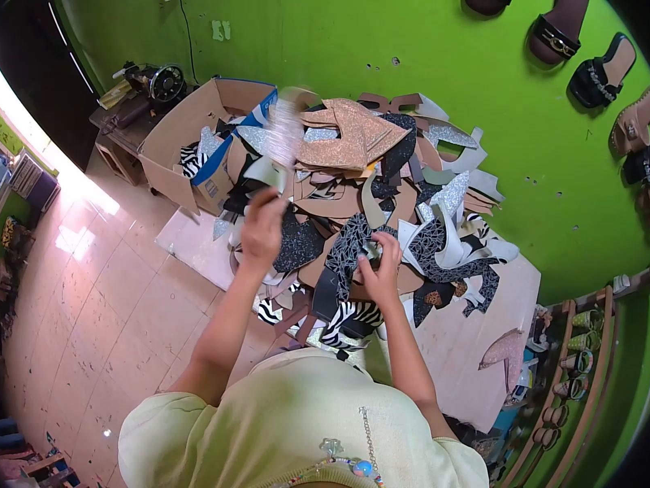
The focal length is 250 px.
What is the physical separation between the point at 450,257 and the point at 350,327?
281 mm

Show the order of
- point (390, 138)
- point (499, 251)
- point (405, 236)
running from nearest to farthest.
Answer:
point (390, 138), point (405, 236), point (499, 251)

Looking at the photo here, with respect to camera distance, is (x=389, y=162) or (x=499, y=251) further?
(x=499, y=251)

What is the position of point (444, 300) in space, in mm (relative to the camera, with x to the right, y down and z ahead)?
(332, 154, 622)

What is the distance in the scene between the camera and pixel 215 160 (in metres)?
0.495

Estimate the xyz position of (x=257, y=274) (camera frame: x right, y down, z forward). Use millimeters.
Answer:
(-104, 47, 377)

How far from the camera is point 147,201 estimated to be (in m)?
1.329

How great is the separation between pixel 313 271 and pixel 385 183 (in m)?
0.253

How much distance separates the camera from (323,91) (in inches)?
25.48

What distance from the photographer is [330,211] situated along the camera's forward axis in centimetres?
53.7

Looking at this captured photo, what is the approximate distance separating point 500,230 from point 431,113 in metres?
0.468

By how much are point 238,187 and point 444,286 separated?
58.5 centimetres

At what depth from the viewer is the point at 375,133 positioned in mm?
523

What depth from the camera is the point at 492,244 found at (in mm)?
677

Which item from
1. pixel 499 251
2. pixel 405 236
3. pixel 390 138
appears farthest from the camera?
pixel 499 251

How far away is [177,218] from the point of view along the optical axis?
606 millimetres

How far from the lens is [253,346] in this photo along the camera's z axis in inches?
48.25

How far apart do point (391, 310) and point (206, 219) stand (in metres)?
0.515

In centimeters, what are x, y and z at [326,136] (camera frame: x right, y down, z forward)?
(0.5, -25.9, 56.9)

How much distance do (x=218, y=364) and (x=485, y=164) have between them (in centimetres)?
75.0

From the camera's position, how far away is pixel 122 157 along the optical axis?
1099 mm

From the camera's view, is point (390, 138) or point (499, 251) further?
point (499, 251)
